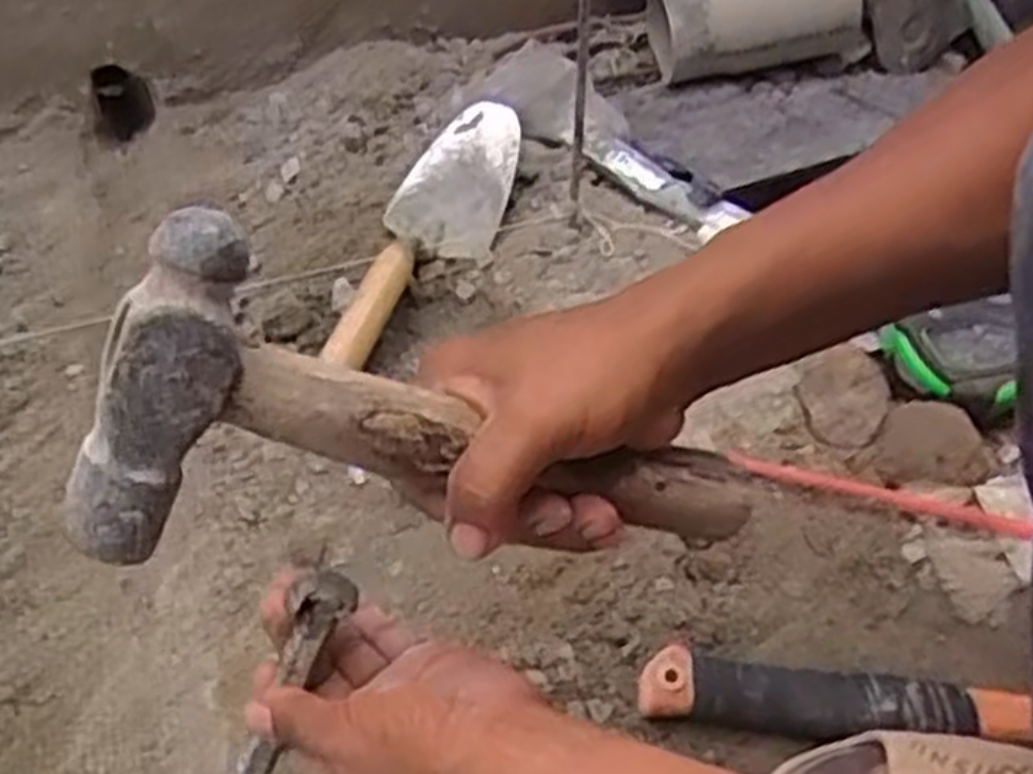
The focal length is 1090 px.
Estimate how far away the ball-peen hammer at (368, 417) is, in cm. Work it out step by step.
Edge pixels: (67, 518), (750, 490)
True size parallel to the image plane ≈ 24.1 cm
Apparent size = sqrt((750 - 67)^2 + (518 - 490)^2) = 684 px
Distance = focal length * true size / apparent size = 1090 * 24.1 / 684 = 38.4 cm
